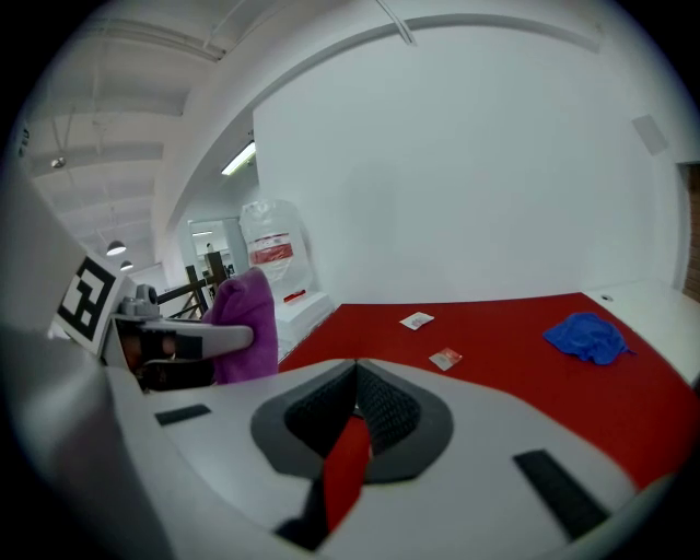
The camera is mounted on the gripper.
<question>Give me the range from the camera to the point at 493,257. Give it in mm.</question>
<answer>524 mm</answer>
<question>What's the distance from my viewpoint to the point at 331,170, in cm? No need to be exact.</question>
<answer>68 cm</answer>
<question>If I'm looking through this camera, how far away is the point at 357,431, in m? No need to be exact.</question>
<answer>0.25 m</answer>
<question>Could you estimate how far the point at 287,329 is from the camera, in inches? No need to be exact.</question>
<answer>24 in</answer>
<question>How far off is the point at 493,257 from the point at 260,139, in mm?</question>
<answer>1403 mm</answer>
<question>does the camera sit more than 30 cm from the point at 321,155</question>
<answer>yes</answer>
